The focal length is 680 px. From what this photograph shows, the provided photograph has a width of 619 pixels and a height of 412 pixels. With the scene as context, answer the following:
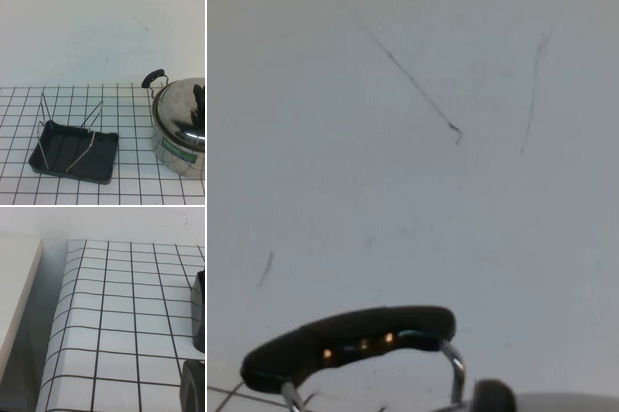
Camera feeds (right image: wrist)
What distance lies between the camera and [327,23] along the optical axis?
0.377 m

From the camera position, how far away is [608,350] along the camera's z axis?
414 mm

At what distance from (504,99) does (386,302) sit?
155 millimetres

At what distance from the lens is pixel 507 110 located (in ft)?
1.213

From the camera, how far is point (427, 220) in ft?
1.344

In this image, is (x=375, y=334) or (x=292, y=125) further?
(x=292, y=125)

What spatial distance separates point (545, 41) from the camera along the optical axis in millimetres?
350

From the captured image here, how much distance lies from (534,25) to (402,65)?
73 millimetres

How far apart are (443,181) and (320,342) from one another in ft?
0.637

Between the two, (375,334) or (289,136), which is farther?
(289,136)

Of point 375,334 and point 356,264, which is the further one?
point 356,264

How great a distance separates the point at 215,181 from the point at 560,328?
23.4 centimetres

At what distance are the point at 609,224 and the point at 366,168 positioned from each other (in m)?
0.144

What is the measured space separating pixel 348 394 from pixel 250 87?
211mm

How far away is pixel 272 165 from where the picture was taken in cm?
42.2

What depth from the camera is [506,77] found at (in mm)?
363

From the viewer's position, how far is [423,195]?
0.403 m

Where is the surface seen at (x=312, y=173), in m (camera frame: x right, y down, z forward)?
(-0.060, -0.019, 0.417)

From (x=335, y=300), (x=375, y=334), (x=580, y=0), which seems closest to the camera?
(x=375, y=334)

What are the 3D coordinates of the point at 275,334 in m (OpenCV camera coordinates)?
(-0.095, 0.089, 0.480)

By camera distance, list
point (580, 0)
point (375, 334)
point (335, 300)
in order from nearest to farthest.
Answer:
1. point (375, 334)
2. point (580, 0)
3. point (335, 300)

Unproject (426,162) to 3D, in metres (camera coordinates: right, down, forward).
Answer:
(0.007, -0.025, 0.394)

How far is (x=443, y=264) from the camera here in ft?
1.374
